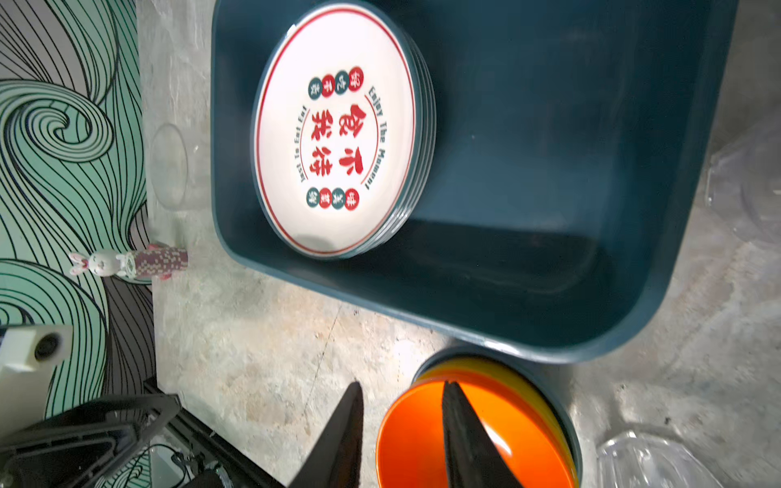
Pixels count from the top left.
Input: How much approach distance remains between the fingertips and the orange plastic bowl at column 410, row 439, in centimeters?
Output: 4.1
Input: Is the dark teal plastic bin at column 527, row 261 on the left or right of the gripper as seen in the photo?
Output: right
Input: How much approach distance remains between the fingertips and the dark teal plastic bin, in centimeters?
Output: 11.2
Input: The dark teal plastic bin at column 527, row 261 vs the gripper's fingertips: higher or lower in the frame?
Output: higher
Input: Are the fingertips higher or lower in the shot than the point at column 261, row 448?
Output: higher
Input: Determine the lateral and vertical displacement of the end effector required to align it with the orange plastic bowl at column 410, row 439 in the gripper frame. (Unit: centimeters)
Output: right 0.7, then down 9.7
